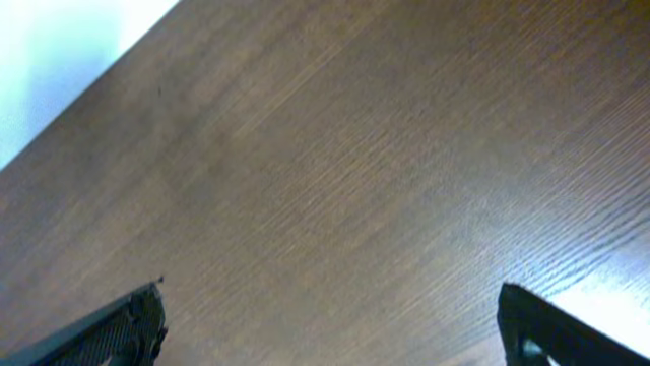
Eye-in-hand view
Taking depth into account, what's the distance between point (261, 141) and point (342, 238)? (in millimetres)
approx. 113mm
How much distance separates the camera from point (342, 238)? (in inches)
approx. 11.2in
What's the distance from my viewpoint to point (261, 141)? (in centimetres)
approx. 30.0cm
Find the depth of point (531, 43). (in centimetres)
approx. 27.2cm
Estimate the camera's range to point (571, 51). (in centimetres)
approx. 26.7cm
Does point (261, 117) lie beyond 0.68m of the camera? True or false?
false
